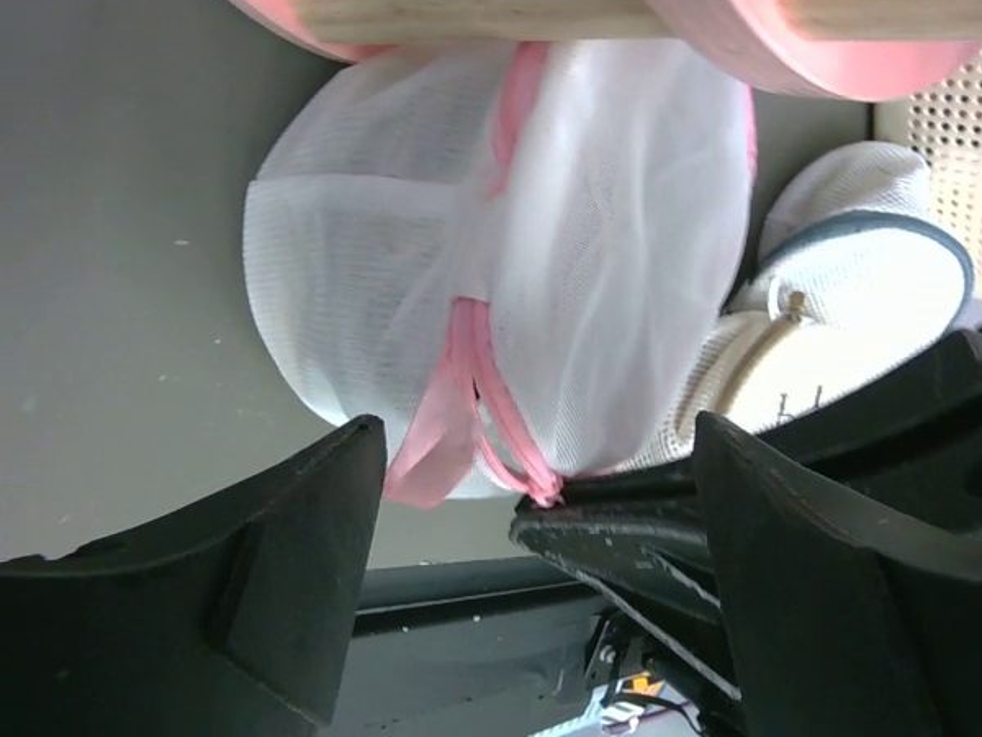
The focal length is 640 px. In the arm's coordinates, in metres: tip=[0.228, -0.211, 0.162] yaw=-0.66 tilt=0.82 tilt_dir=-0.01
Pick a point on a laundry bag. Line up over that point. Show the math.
Laundry bag: pixel (496, 228)
Where the gripper would land: (516, 415)
Gap right in the picture ≈ 0.005 m (measured parallel to the ground, though from here the point appears left of the landing spot)
Gap up in the picture ≈ 0.043 m
Picture right, in the arm's axes = (cos(yaw), sin(yaw)) = (cos(-0.66), sin(-0.66)) = (0.790, -0.613)
Picture up, in the arm's axes = (-sin(yaw), cos(yaw)) = (0.613, 0.790)
Move = gap right × picture right + gap up × picture up = 0.005 × (0.790, -0.613) + 0.043 × (0.613, 0.790) = (0.030, 0.031) m
Target = tip + move = (0.228, -0.211) + (0.030, 0.031) = (0.258, -0.180) m
Distance to move = √(0.030² + 0.031²) = 0.043 m
Lined up already (within 0.02 m)? 0.043 ≥ 0.02, so no
